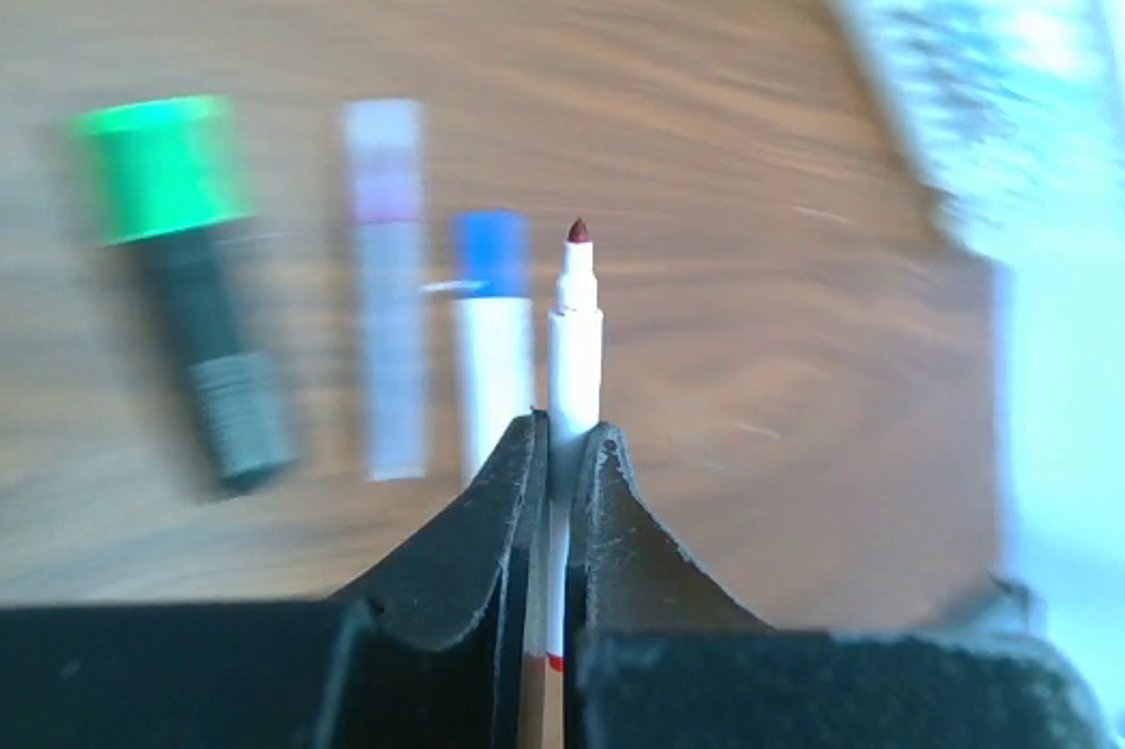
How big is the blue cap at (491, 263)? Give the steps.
Physical size ≈ 3.1 cm
Edge pixels: (491, 211), (491, 295)
Apparent size = 295 - 211 = 84 px
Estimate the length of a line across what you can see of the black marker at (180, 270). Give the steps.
Physical size ≈ 10.0 cm
Edge pixels: (147, 101), (222, 484)
Apparent size = √((222 - 147)² + (484 - 101)²) = 390 px
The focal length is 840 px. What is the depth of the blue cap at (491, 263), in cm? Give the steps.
Depth = focal length × physical size / apparent size = 840 × 3.1 / 84 = 31.0 cm
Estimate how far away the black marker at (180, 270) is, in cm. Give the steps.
Depth = focal length × physical size / apparent size = 840 × 10.0 / 390 = 21.5 cm
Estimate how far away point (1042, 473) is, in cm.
80.2
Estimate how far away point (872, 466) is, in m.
0.555
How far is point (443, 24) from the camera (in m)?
0.296
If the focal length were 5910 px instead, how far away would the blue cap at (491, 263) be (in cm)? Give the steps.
Depth = focal length × physical size / apparent size = 5910 × 3.1 / 84 = 218.1 cm
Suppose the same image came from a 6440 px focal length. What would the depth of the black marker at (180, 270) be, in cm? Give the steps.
Depth = focal length × physical size / apparent size = 6440 × 10.0 / 390 = 165.1 cm
